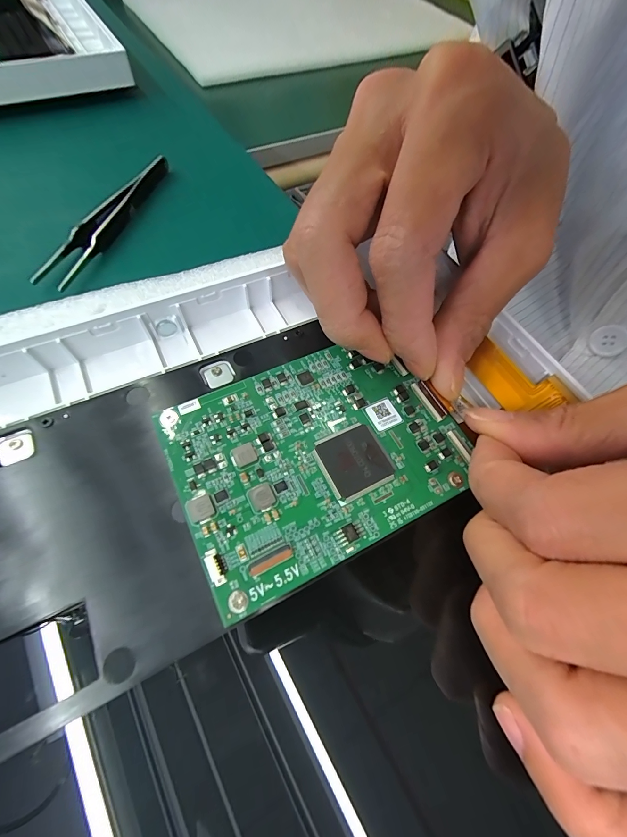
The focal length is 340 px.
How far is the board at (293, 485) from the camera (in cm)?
11.4
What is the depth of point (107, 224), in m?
0.180
